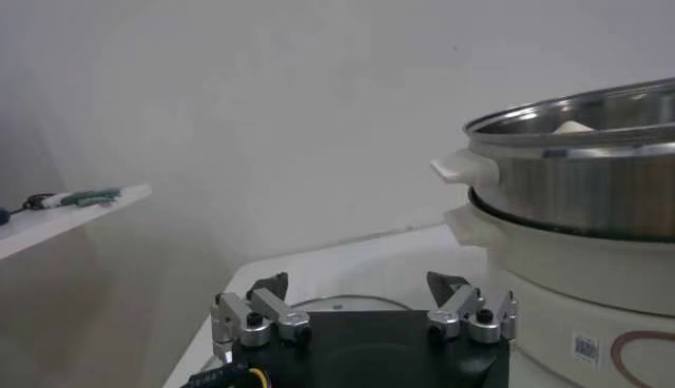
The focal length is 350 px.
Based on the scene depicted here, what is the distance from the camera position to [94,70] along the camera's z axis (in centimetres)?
62.8

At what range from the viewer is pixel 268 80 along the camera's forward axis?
632mm

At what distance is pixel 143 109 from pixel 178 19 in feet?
0.573

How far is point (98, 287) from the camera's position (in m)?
0.745

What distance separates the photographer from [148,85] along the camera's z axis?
635 millimetres

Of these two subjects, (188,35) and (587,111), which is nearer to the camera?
(587,111)

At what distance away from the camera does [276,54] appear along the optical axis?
620 mm

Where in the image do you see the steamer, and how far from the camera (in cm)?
(575, 179), 23.2 cm

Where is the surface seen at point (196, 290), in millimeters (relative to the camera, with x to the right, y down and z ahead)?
(-312, 201, 746)

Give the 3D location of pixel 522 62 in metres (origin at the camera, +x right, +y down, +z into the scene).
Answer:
(0.329, -0.243, 0.622)

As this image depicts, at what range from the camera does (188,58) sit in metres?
0.622

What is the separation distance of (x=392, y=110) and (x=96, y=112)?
0.558 metres

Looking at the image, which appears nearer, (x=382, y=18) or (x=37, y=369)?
(x=382, y=18)

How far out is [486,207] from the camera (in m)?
0.323

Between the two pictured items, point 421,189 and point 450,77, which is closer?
point 450,77

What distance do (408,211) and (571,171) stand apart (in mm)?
469

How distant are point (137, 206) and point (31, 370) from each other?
501 millimetres

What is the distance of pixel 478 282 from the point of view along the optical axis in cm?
47.7
